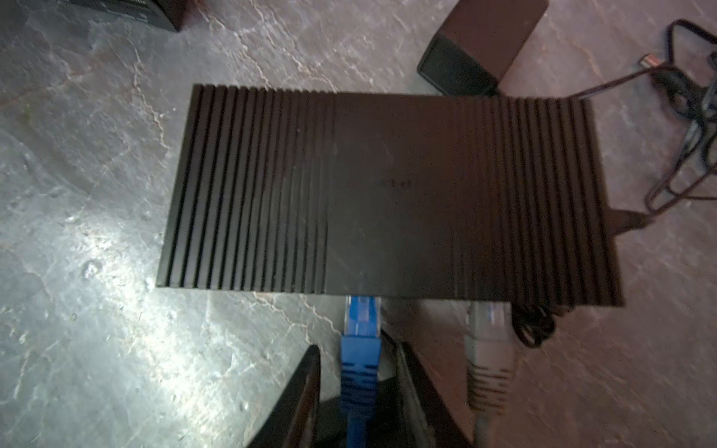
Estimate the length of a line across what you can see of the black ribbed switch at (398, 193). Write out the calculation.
True span ≈ 14.0 cm
Edge pixels: (175, 182), (608, 205)
Span in the image = √((608 - 175)² + (205 - 182)²) = 434 px
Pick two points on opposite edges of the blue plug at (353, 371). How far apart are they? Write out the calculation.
True span ≈ 1.2 cm
Edge pixels: (340, 371), (378, 372)
Span in the image = √((378 - 340)² + (372 - 371)²) = 38 px
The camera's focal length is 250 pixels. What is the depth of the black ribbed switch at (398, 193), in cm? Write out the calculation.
Distance = focal length · true span / span in the image = 250 · 14.0 / 434 = 8.1 cm
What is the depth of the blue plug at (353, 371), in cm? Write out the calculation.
Distance = focal length · true span / span in the image = 250 · 1.2 / 38 = 7.9 cm
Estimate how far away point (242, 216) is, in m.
0.08
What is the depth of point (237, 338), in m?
0.11
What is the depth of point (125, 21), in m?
0.12
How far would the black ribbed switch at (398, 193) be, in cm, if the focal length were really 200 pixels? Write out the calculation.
Distance = focal length · true span / span in the image = 200 · 14.0 / 434 = 6.5 cm
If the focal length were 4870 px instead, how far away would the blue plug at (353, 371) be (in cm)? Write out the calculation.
Distance = focal length · true span / span in the image = 4870 · 1.2 / 38 = 153.8 cm
